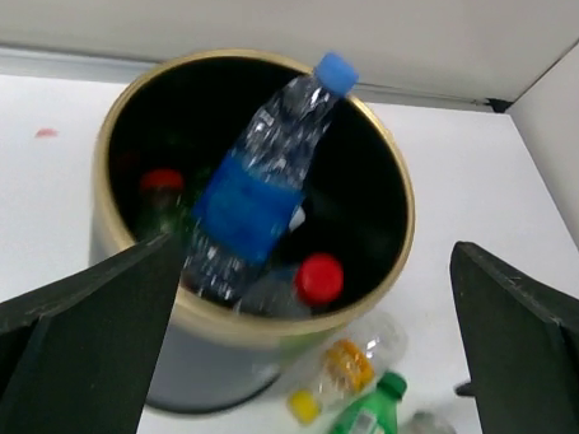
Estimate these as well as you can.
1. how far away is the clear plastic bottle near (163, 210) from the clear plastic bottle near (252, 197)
9.7 cm
